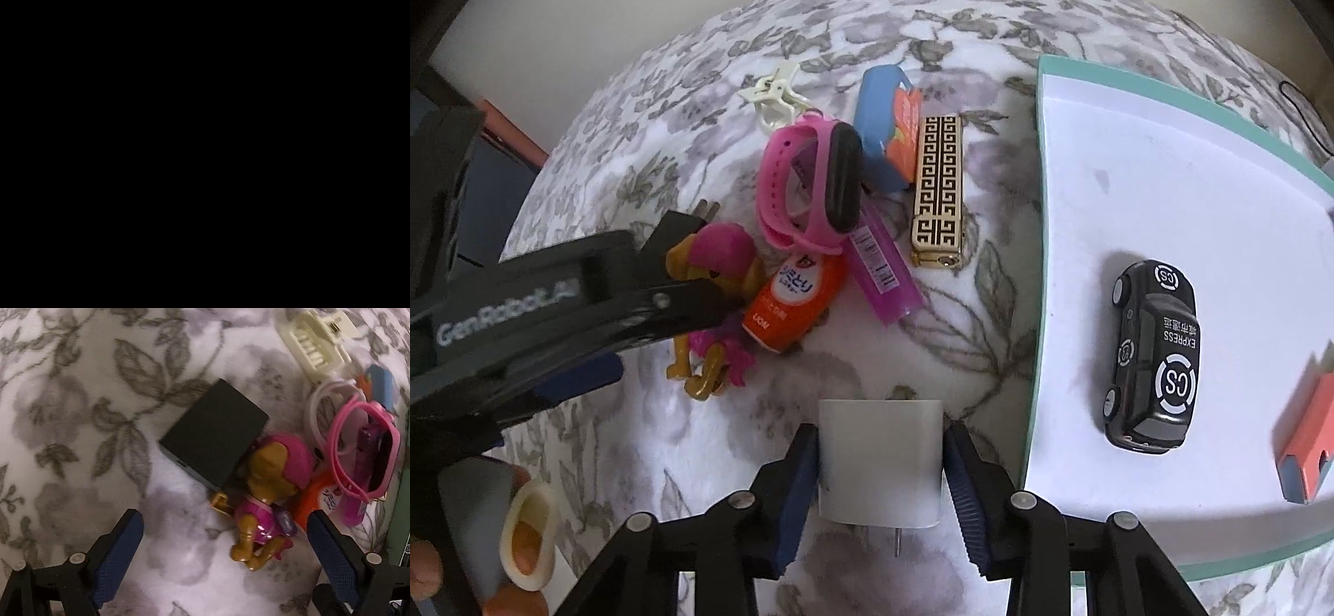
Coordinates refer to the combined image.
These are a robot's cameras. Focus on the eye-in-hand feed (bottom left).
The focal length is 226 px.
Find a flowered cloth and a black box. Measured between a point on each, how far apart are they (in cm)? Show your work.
Flowered cloth: at (77, 345), depth ≈ 13.0 cm
Black box: at (215, 434), depth ≈ 11.5 cm
Gap in the image plane ≈ 12.6 cm
Depth gap = 13.0 − 11.5 = 1.5 cm
Straight-line distance = √(gap in the image plane² + depth gap²) = √(12.6² + 1.5²) = 12.7 cm
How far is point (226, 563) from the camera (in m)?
0.134
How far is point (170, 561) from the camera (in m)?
0.127
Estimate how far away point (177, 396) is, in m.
0.141
